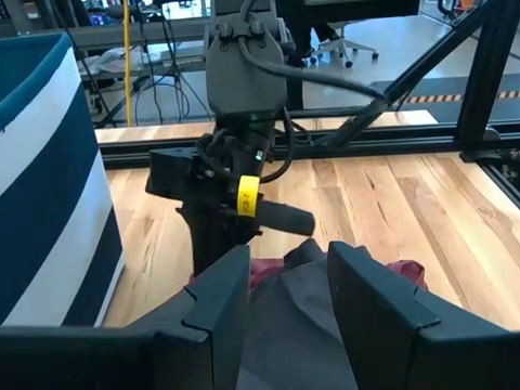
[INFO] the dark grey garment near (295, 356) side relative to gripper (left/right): right
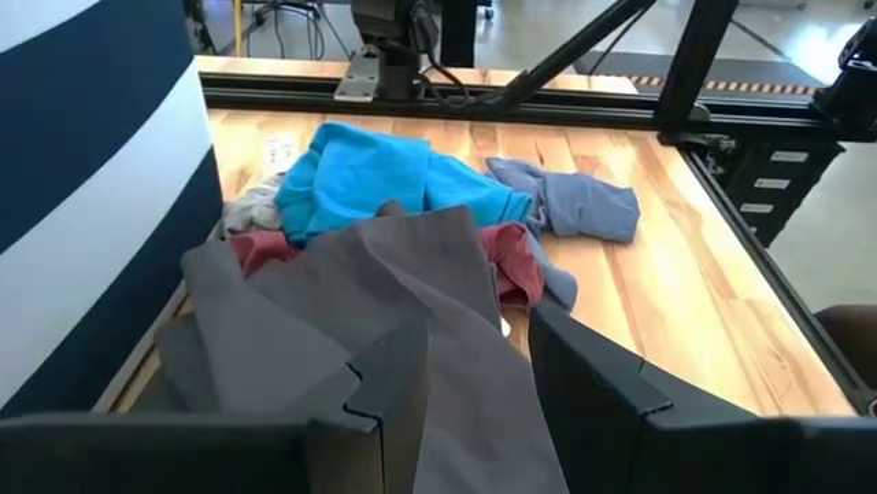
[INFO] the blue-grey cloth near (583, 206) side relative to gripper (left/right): right
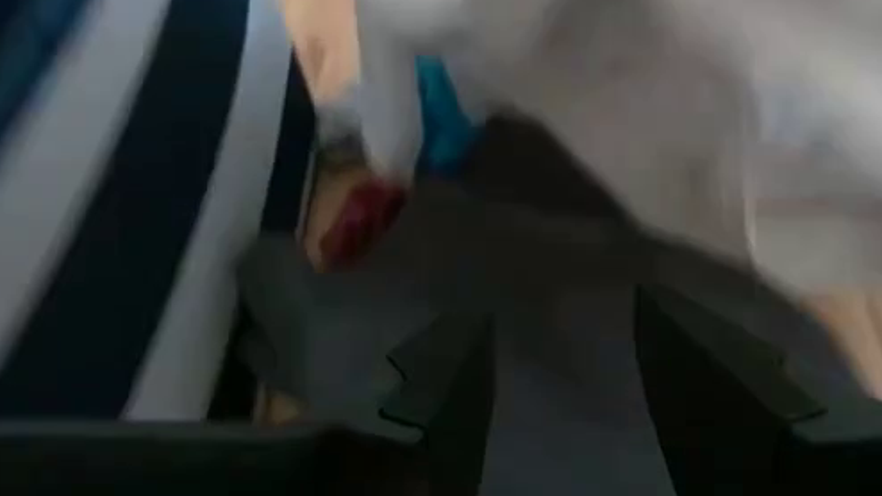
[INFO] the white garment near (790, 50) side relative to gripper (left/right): right
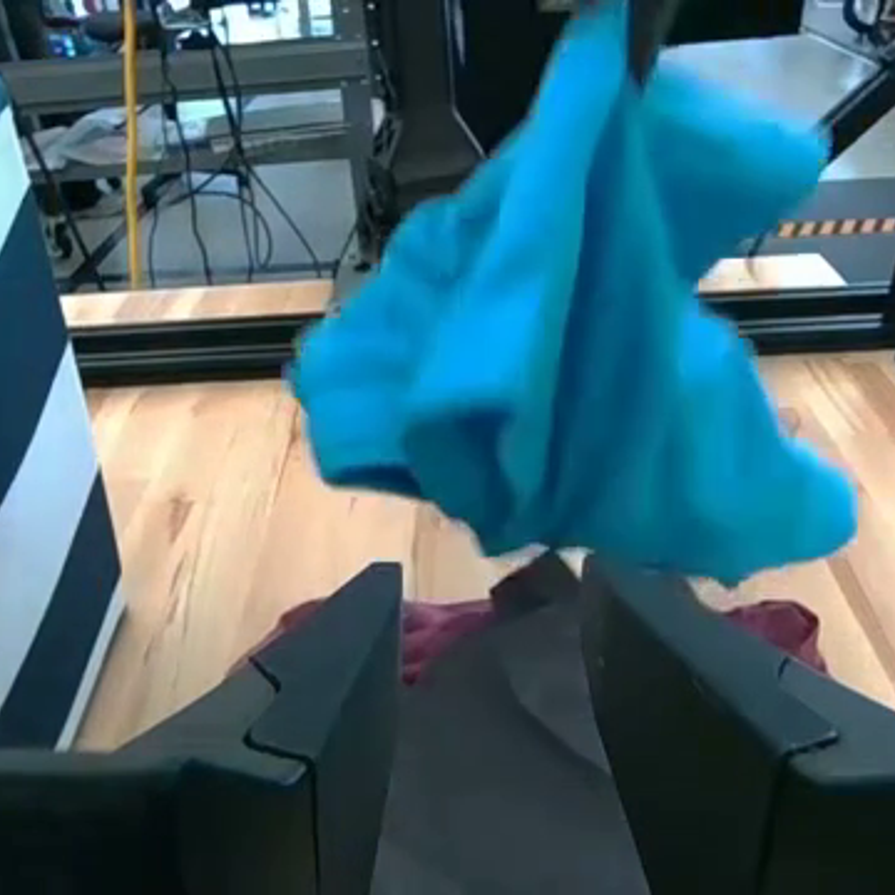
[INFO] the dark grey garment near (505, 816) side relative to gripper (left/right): right
